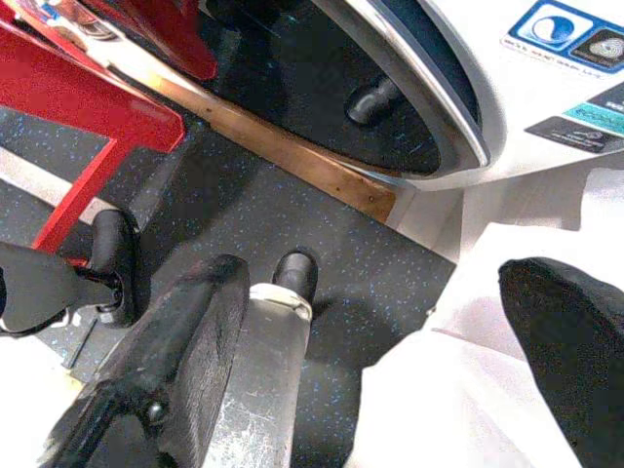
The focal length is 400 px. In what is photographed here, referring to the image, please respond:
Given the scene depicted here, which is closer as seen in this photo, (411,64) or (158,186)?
(411,64)

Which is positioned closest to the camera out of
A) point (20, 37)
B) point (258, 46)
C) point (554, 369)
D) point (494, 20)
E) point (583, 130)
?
point (554, 369)

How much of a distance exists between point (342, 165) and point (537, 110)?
477 millimetres

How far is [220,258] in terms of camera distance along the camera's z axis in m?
0.091

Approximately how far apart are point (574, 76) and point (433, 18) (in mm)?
69

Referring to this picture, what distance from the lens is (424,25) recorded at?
0.169m

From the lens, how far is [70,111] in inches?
16.99

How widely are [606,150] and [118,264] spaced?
2.027 ft

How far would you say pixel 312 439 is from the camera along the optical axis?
648mm

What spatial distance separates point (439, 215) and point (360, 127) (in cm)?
32.8

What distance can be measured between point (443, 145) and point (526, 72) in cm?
7.7

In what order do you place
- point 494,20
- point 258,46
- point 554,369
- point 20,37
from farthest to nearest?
1. point 258,46
2. point 20,37
3. point 494,20
4. point 554,369

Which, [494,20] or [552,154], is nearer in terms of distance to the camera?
[494,20]

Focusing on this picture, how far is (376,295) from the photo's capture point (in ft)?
2.089

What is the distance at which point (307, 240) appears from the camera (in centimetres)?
64.0

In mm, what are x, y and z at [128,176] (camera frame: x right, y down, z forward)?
(-306, -89, 651)

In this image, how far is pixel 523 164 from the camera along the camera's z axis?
0.292 meters

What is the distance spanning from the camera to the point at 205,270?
0.081 m

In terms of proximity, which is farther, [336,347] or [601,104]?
[336,347]

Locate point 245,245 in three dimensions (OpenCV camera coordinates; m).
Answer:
(-0.110, 0.024, 0.644)

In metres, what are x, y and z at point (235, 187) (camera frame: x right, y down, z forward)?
(-0.126, -0.070, 0.643)

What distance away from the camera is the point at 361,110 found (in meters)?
0.517
